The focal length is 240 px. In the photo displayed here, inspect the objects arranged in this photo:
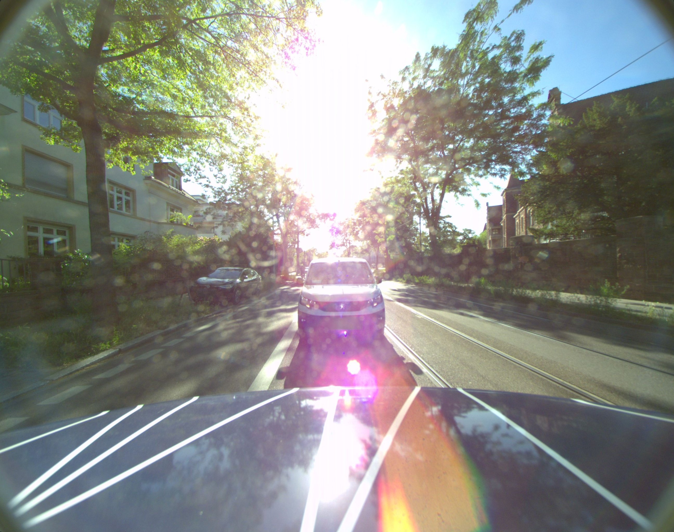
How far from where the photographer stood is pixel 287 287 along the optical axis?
19781 mm

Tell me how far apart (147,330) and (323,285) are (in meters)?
4.53

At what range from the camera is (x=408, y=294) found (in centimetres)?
1324

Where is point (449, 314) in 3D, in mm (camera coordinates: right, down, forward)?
(3736, 1542, 7918)

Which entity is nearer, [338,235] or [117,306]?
[117,306]

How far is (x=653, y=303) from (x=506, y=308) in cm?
394

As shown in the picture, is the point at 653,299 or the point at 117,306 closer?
the point at 117,306

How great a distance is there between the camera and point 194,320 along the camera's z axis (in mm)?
7455

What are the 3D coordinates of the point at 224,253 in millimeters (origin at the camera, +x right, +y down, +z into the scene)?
(-10814, -1467, 22536)

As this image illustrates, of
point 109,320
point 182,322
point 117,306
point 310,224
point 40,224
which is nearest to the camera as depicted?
point 109,320

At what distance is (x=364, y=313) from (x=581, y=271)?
1080 cm

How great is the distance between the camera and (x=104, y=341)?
4.94 m

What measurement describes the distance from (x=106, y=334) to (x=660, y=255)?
1541 cm

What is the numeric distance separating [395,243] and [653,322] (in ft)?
122

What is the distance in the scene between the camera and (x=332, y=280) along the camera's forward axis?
6.69 m

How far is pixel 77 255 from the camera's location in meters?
11.7

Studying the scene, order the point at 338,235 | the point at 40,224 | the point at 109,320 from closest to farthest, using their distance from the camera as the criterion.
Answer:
the point at 109,320 < the point at 40,224 < the point at 338,235

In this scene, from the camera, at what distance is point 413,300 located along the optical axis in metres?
11.1

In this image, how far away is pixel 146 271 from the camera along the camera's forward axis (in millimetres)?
10991

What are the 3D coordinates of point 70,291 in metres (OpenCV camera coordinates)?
(-8.65, 0.75, 7.64)

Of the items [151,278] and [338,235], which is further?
[338,235]

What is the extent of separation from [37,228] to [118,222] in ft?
13.8

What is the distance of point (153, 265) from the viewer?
1162 cm
